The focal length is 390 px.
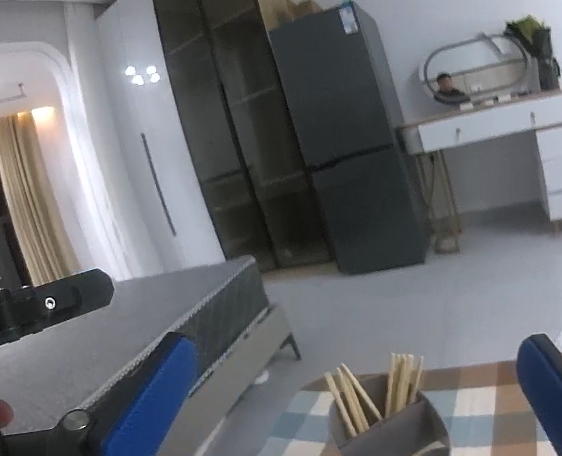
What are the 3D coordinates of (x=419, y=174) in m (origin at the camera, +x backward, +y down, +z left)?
(-2.135, -0.311, -0.798)

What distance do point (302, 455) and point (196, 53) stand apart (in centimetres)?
233.9

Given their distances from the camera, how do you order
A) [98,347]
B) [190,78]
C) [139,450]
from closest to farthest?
[139,450]
[98,347]
[190,78]

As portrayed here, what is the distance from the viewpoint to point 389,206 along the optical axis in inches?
75.54

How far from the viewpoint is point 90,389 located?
787 mm

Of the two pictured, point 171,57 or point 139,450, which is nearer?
point 139,450

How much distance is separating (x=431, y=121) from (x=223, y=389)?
1495 millimetres

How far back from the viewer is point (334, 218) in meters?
2.070

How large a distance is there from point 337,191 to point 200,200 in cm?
102.4

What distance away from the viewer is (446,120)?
5.558 ft

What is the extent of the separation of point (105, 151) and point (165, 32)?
0.977 meters

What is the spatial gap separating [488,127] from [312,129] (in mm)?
886

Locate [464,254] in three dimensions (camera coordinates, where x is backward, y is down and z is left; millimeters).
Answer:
(-1861, 143, -950)

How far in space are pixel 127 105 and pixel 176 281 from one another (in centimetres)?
181.5

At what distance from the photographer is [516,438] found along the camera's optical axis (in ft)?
1.277

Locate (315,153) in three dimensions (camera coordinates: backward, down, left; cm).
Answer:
(-198.8, -38.6, -17.6)

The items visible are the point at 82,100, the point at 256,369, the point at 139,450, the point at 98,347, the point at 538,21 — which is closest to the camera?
the point at 139,450

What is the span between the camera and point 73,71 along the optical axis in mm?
2556

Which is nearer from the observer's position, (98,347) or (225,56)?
(98,347)

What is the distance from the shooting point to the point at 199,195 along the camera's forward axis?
258.0cm

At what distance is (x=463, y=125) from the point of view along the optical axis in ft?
5.453

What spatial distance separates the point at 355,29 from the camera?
1705 millimetres

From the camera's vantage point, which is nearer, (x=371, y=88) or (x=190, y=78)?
(x=371, y=88)
